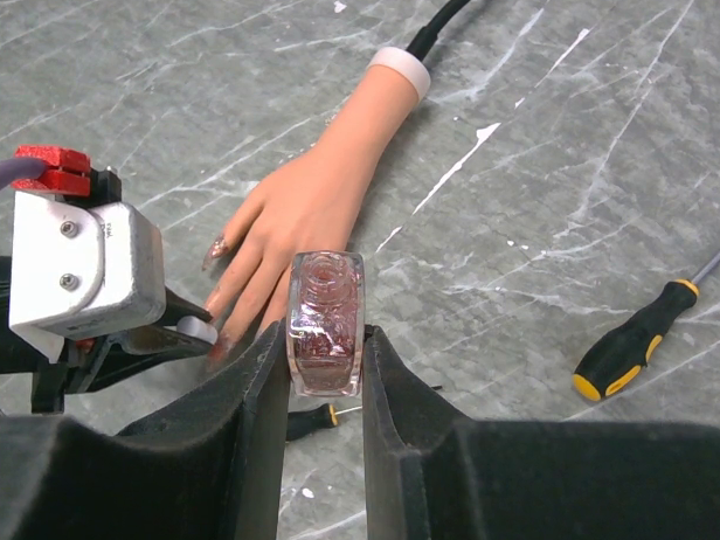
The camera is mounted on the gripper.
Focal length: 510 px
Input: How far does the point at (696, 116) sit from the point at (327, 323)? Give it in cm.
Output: 38.6
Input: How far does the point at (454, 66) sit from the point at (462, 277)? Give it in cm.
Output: 18.0
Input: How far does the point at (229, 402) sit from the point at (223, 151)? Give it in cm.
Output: 36.9
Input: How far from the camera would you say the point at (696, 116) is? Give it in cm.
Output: 38.4
